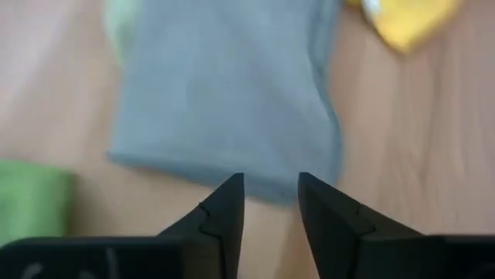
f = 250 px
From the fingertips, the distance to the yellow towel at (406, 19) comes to 15.6 cm.
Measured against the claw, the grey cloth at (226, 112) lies left.
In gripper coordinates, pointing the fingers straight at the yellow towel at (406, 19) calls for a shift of 9.8 cm to the right and 7.6 cm up.
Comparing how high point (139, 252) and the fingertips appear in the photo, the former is lower.
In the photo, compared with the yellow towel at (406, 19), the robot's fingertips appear lower.
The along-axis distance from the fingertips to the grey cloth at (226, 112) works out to 7.6 cm.
